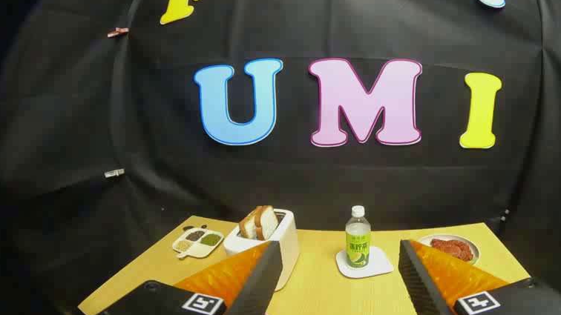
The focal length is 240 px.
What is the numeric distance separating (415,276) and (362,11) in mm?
853

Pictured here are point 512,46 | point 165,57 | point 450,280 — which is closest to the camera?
point 450,280

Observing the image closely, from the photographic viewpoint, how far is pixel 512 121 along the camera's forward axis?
0.56 metres

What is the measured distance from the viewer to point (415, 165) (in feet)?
2.33

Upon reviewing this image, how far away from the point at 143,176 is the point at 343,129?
93.1cm

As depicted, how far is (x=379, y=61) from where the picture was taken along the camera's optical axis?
0.67 meters

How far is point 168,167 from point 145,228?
1.346 feet

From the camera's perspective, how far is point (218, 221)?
37.49 inches

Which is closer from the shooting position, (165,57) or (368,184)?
(368,184)

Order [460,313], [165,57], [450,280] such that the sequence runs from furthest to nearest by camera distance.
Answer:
[165,57], [450,280], [460,313]

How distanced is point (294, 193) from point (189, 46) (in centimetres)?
78.0

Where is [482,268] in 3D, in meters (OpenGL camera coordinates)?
(0.492, -0.351, -0.402)

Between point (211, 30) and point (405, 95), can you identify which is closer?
point (405, 95)

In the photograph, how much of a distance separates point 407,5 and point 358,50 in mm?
275

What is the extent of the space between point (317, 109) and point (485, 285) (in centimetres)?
74.1

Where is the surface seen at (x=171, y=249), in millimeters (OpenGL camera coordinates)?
(-407, -360, -741)

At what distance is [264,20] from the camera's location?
74.0 cm

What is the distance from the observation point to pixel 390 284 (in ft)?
1.54

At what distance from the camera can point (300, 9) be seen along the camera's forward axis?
696 mm

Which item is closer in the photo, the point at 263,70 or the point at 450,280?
the point at 450,280

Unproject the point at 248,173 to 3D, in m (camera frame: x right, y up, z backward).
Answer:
(-0.117, -0.065, -0.887)

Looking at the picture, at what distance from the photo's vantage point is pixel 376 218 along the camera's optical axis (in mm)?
794

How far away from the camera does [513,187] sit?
610mm
